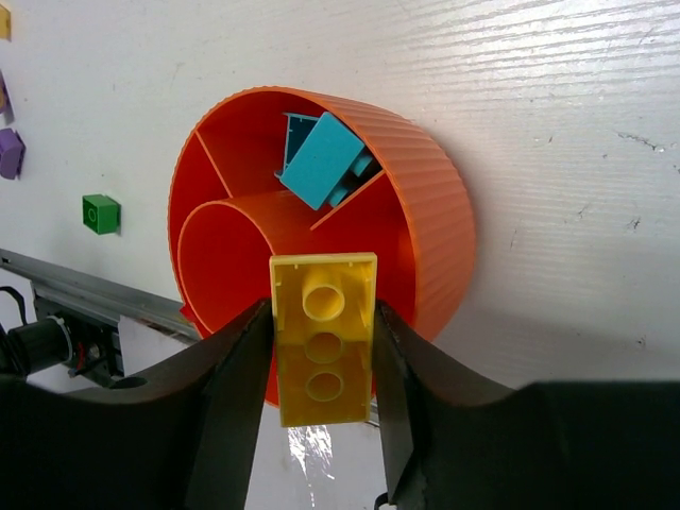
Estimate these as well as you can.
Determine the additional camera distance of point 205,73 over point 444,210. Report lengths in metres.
That's about 0.148 meters.
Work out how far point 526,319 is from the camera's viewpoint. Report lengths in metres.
I'd say 0.222 meters.
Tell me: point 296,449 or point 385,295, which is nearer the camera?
Point 385,295, by the look of it.
